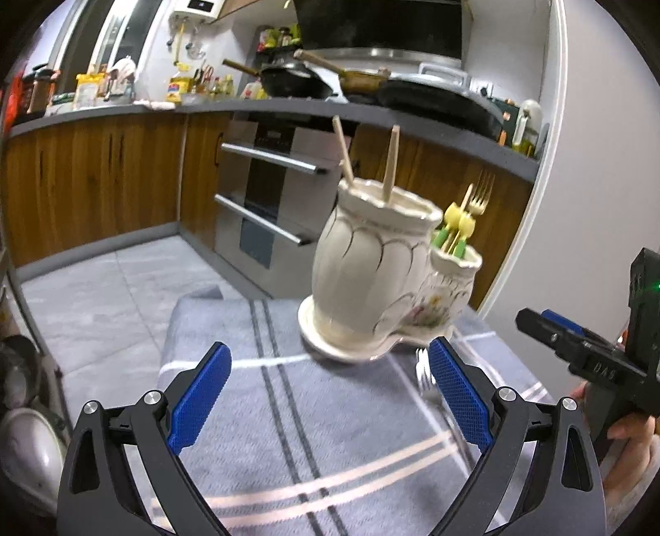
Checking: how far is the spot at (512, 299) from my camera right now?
I'd say 35.4cm.
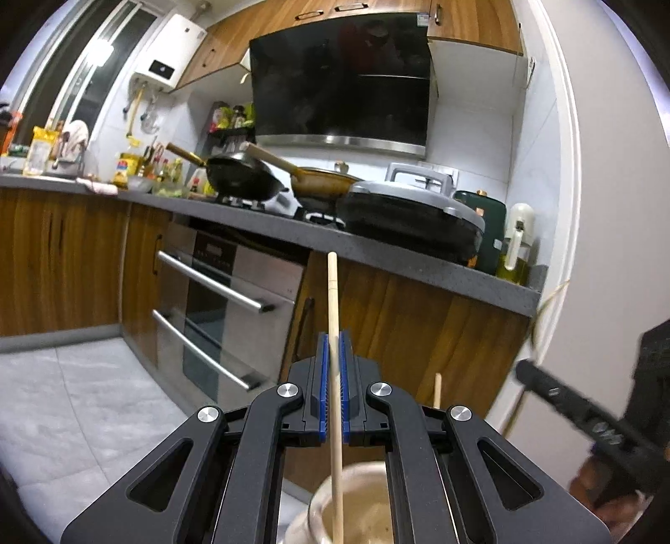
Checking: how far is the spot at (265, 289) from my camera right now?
I'd say 56.4cm.
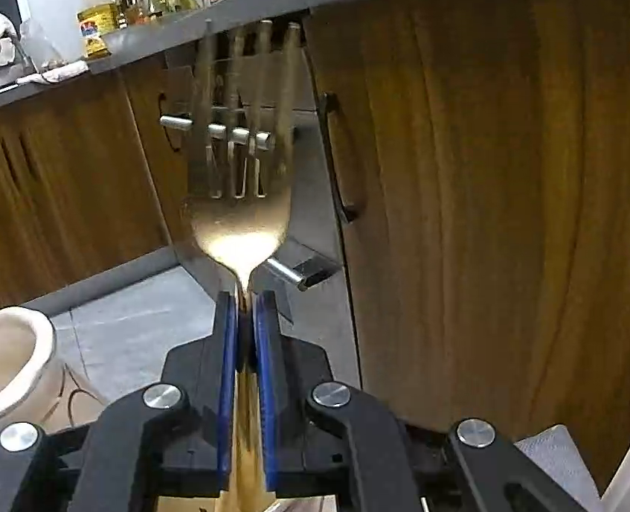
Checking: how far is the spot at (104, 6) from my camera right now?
I'd say 145.3cm.
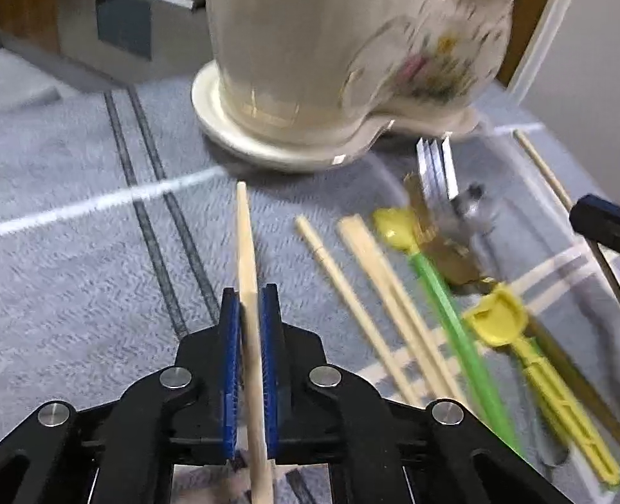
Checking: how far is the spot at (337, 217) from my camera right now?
I'd say 18.9cm.
